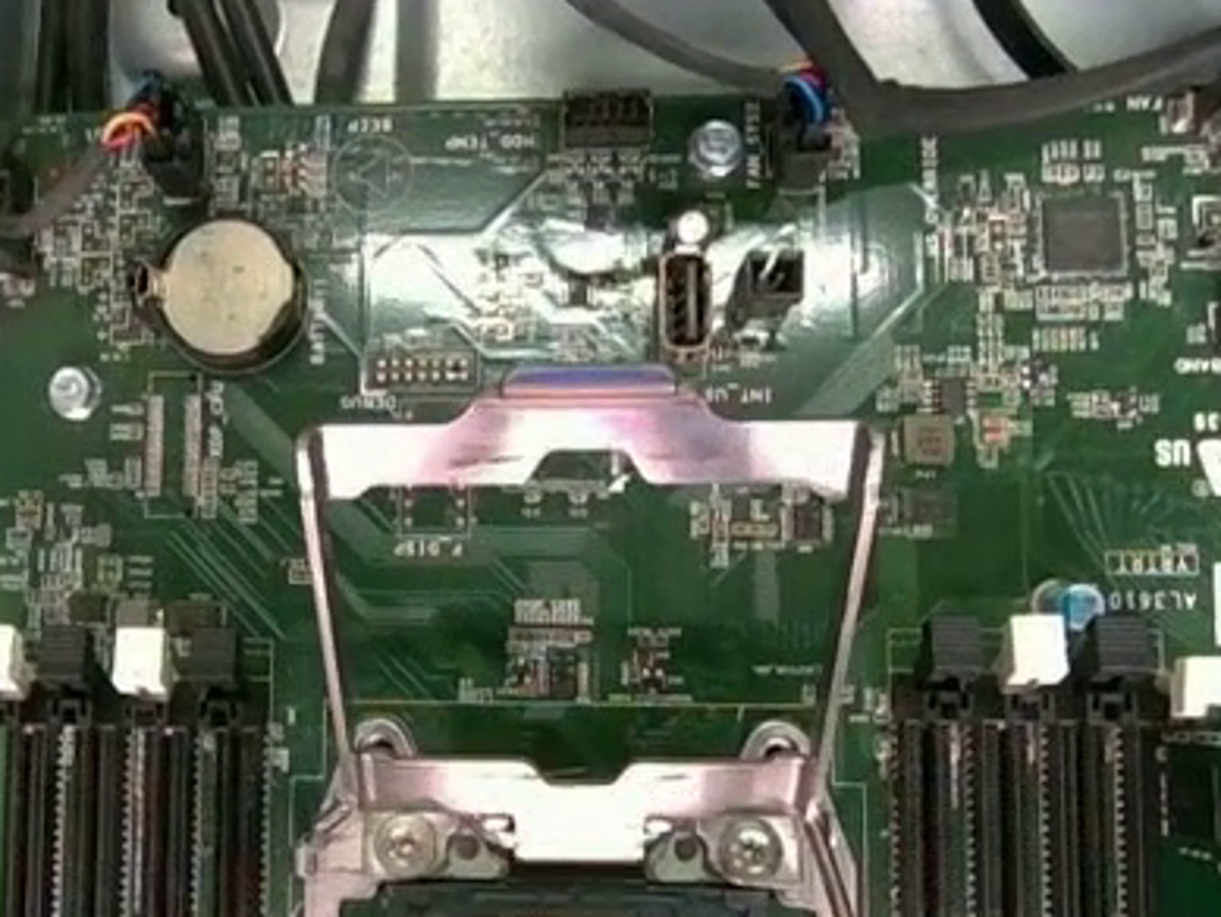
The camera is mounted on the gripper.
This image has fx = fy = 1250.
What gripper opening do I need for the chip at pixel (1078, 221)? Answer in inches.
0.5
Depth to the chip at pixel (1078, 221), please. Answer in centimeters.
17.6
